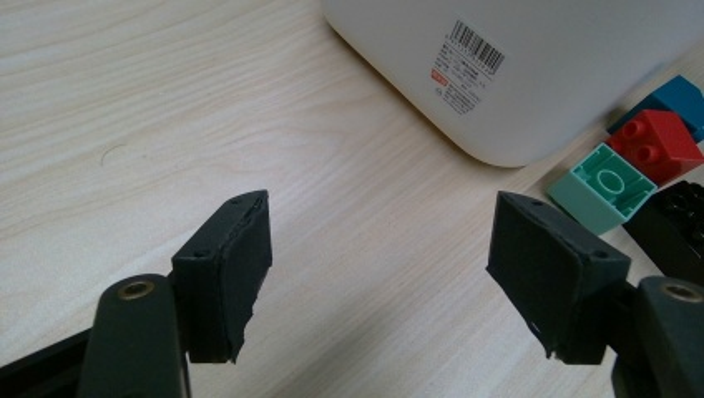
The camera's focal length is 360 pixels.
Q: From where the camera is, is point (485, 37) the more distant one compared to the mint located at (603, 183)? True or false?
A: False.
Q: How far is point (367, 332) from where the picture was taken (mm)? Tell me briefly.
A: From the viewpoint of this photo, point (367, 332) is 140 millimetres away.
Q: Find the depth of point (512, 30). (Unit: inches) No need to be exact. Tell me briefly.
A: Looking through the camera, point (512, 30) is about 5 inches away.
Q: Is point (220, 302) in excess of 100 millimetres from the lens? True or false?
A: False.
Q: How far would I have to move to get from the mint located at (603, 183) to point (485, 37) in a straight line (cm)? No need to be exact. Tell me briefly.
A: The distance from the mint located at (603, 183) to point (485, 37) is 10 centimetres.
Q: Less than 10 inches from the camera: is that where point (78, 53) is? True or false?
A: True.
